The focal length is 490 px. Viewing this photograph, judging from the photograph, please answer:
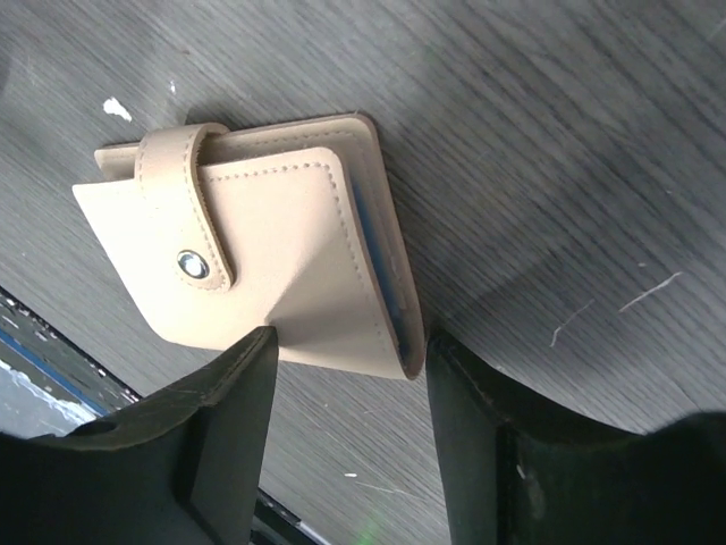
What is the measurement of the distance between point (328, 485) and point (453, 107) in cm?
21.4

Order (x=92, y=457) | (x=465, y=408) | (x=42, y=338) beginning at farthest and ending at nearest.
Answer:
1. (x=42, y=338)
2. (x=465, y=408)
3. (x=92, y=457)

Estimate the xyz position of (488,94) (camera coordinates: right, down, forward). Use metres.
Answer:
(0.025, -0.035, 0.098)

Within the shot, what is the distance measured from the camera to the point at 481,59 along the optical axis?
95mm

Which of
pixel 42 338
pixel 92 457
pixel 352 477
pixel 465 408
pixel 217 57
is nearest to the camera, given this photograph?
pixel 92 457

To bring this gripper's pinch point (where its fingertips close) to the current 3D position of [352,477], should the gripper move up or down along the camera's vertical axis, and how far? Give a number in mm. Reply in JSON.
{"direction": "down", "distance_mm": 80}

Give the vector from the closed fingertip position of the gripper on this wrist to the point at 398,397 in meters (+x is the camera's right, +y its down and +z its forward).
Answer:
(0.017, 0.025, 0.028)

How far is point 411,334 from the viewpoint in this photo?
0.135 metres

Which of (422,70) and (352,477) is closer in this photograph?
(422,70)

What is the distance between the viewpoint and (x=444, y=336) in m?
0.133

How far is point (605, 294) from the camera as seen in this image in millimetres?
115

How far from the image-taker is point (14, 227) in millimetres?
223

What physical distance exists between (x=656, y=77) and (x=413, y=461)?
0.165 metres

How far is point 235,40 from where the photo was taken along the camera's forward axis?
4.52 inches

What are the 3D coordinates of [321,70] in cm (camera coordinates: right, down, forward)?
(-0.9, -4.5, 11.0)

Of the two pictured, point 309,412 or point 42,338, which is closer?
point 309,412

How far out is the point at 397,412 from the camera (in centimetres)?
18.4

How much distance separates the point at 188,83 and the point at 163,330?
3.55 inches

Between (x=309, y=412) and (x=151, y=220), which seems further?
(x=309, y=412)

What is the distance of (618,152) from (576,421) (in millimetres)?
52

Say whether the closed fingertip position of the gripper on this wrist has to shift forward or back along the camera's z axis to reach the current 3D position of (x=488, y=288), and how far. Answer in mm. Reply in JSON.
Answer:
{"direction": "back", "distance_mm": 20}

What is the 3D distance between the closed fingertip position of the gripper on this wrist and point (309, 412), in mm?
79

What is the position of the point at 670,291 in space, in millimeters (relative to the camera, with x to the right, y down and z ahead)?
(68, 4, 108)

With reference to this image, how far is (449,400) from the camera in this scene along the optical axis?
106 millimetres

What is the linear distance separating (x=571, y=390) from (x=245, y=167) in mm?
107

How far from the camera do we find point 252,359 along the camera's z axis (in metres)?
0.113

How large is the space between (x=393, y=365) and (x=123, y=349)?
0.184 metres
